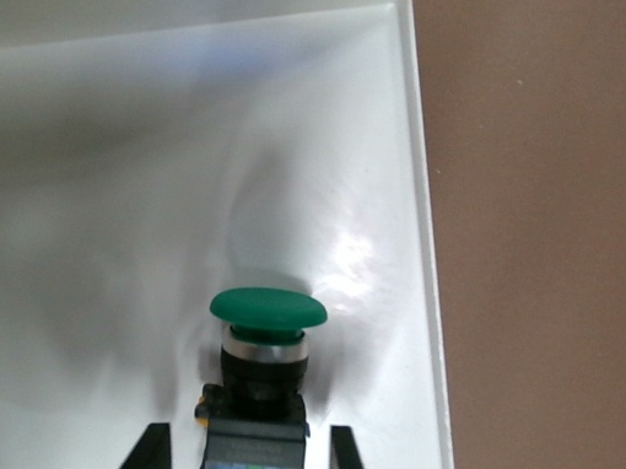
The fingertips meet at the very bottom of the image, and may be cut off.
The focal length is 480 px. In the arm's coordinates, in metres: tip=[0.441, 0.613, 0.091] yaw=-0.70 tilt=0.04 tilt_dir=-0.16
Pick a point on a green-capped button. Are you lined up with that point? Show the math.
Green-capped button: at (255, 400)
Where the gripper would land: (252, 451)
Offset right in the image ≈ 0.002 m
Offset up in the image ≈ 0.020 m
Image right, in the arm's axes = (cos(yaw), sin(yaw)) = (cos(-0.70), sin(-0.70)) = (0.765, -0.644)
Image up, in the arm's axes = (-sin(yaw), cos(yaw)) = (0.644, 0.765)
Move = offset right * image right + offset up * image up = 0.002 * (0.765, -0.644) + 0.020 * (0.644, 0.765) = (0.014, 0.014) m
Target = tip + move = (0.441, 0.613) + (0.014, 0.014) = (0.455, 0.627) m
Length of the move = sqrt(0.014^2 + 0.014^2) = 0.01980 m
Lined up (within 0.02 m)? 0.01980 < 0.02, so yes
